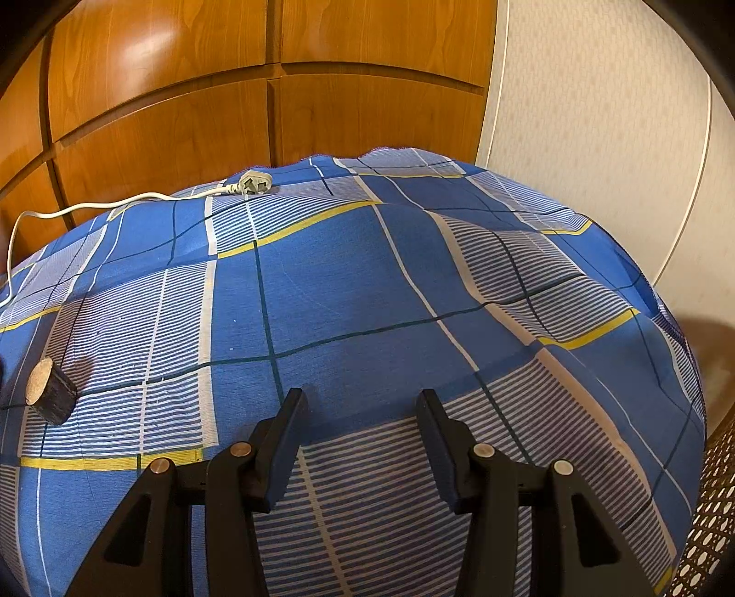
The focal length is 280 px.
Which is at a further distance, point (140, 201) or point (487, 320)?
point (140, 201)

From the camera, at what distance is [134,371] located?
0.122 metres

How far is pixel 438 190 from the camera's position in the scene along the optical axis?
31.8cm

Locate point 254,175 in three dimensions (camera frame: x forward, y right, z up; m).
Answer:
(0.264, -0.117, 0.158)

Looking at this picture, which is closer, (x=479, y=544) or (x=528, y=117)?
(x=479, y=544)

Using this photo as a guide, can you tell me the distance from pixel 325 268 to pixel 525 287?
0.144 m

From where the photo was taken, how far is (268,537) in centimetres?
7.8

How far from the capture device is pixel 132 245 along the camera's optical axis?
8.36 inches

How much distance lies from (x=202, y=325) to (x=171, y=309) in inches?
1.40

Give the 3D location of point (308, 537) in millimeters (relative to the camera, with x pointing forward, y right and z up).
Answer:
(80, -20, -80)

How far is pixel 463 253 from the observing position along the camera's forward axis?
0.190 meters

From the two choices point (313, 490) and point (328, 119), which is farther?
point (328, 119)

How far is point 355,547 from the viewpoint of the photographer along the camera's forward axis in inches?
3.10

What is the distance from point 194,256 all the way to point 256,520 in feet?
0.660

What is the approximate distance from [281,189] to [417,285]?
21.6cm

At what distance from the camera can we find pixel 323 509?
89mm

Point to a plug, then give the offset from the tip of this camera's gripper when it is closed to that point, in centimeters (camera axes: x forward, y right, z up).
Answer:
(255, 184), offset (13.8, -11.7, 18.4)

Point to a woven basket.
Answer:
(707, 528)

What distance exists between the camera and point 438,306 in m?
0.172
